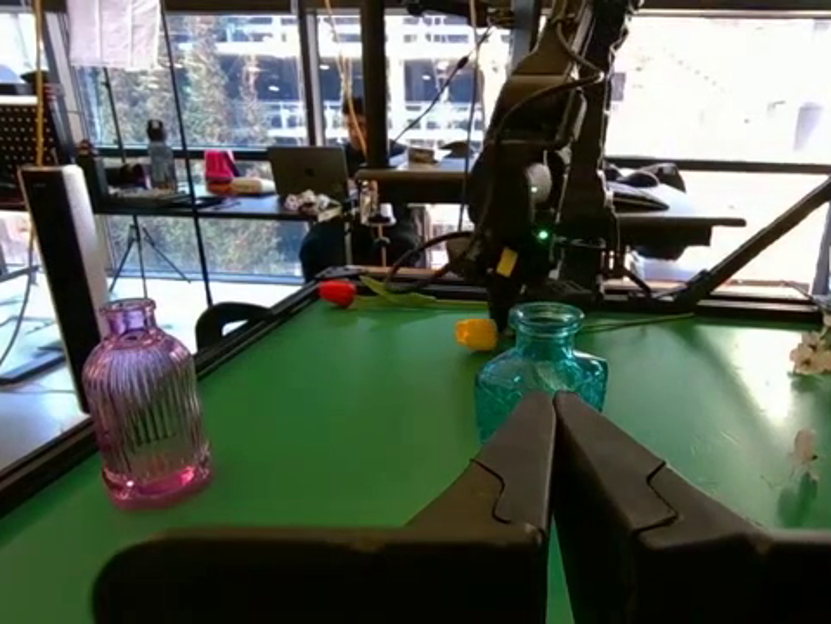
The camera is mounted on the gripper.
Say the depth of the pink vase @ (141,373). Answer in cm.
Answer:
About 34.2cm.
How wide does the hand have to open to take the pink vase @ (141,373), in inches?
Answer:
About 2.5in.
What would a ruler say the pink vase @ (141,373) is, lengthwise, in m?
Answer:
About 0.133m.
